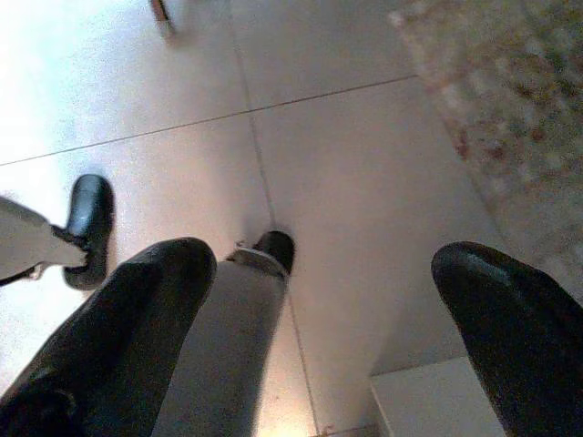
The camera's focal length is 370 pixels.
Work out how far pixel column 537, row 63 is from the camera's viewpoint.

58.8 cm

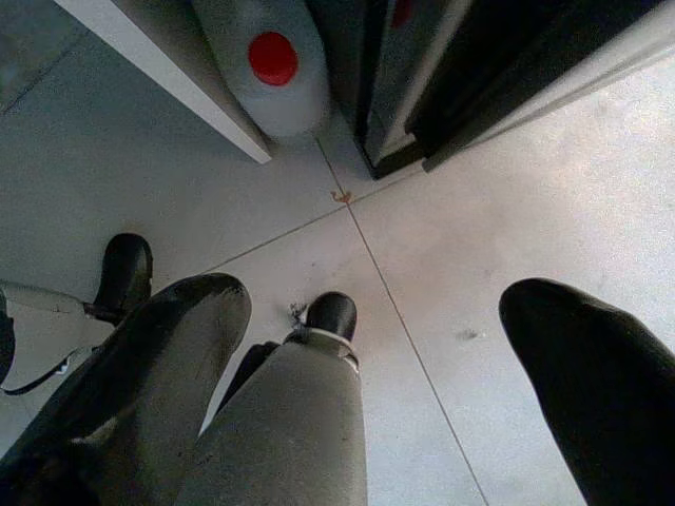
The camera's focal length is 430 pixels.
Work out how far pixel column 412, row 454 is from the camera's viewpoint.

63.1 cm

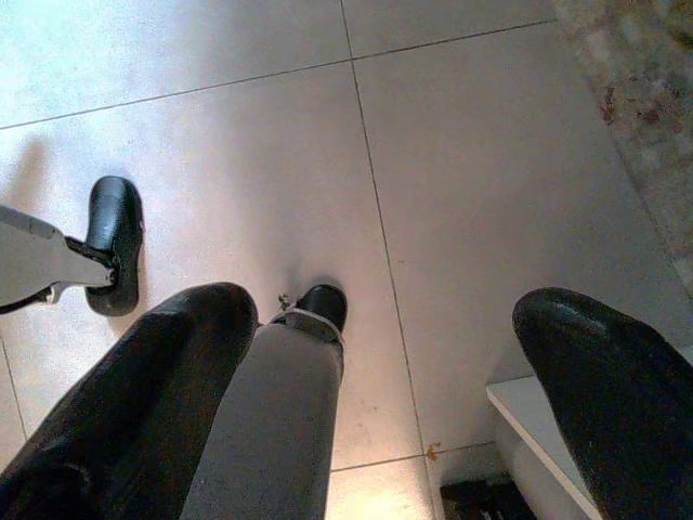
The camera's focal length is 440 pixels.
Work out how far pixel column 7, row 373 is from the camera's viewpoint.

62.0 cm

